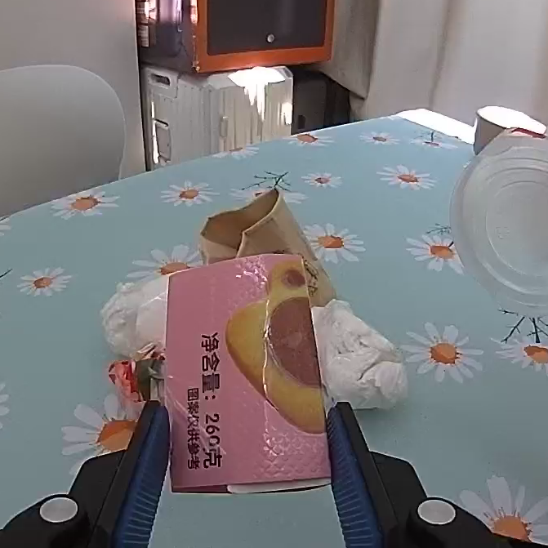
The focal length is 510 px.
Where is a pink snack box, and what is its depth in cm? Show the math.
Location: (243, 384)
Edges: (164, 382), (319, 368)
Size in the image = sqrt((319 - 164)**2 + (382 - 368)**2) = 156 px
True size ~ 4.1 cm
Depth = focal length * true size / size in the image = 510 * 4.1 / 156 = 13.4 cm
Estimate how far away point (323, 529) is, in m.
0.217
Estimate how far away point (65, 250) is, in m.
0.412
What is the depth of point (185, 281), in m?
0.144
